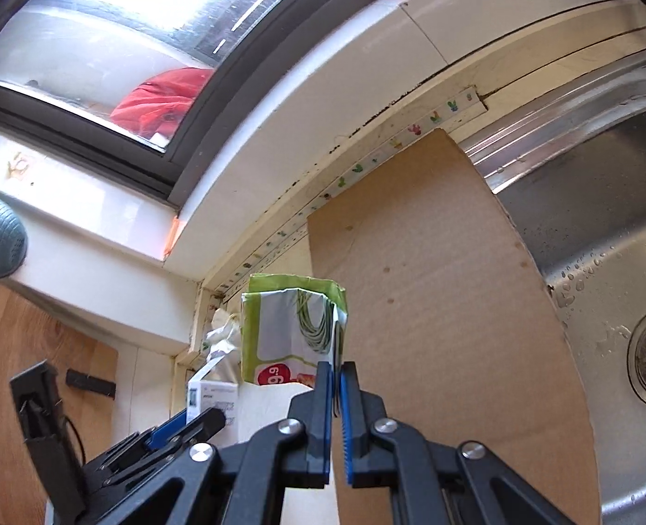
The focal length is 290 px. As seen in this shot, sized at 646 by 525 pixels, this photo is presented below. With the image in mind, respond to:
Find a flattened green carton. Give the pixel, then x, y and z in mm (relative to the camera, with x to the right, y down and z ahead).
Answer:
[287, 333], at (-16, 31, 122)

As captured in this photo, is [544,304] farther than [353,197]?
No

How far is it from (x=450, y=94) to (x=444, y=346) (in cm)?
21.6

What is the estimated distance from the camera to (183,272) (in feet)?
1.326

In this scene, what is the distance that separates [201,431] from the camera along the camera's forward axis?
0.532ft

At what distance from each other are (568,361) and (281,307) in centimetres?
14.2

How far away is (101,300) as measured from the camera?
0.980 ft

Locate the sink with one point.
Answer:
(612, 236)

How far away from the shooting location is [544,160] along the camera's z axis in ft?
0.520

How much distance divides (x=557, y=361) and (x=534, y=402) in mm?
23

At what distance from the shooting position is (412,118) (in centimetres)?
22.9

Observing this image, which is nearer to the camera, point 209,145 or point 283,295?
point 283,295

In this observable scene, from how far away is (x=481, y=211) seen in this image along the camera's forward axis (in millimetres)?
163

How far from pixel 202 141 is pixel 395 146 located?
27.3 cm

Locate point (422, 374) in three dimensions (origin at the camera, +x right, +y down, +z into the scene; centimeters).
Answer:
(5.8, 6.4, 14.8)

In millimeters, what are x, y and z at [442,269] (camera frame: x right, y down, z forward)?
(75, 3, 169)

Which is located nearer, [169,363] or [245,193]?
[245,193]

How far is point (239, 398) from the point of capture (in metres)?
0.297

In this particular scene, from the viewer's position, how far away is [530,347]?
0.110m
